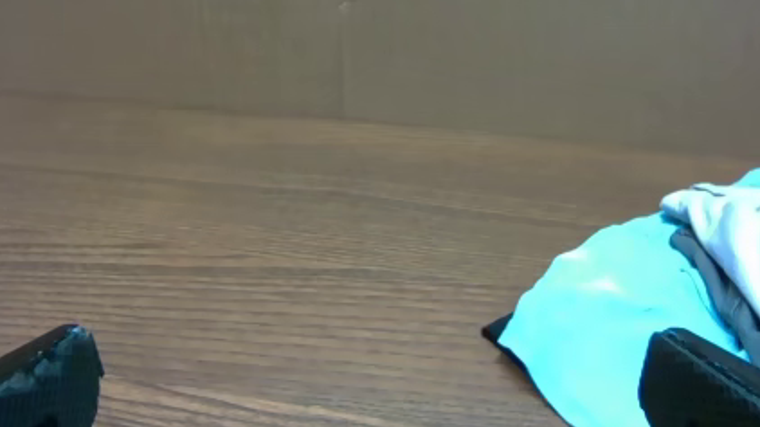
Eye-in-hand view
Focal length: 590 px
Relative to the gripper, the cloth at 620,290 is on the right.
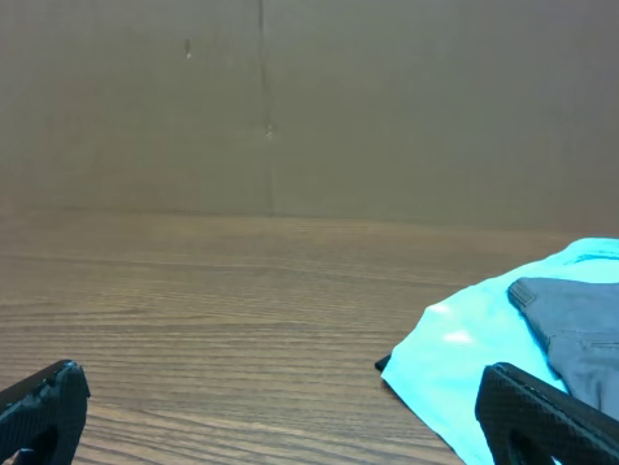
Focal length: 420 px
Relative to the gripper, the cloth at 471,334 is on the right.
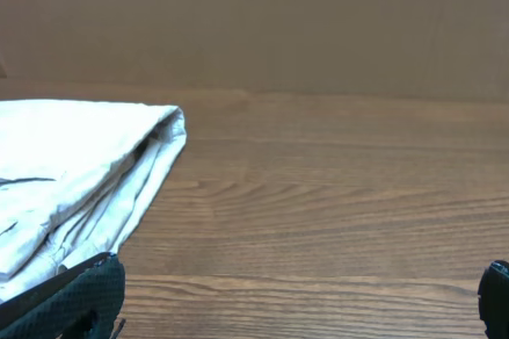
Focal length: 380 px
Relative to the gripper, the cloth at 52,165 is on the left.
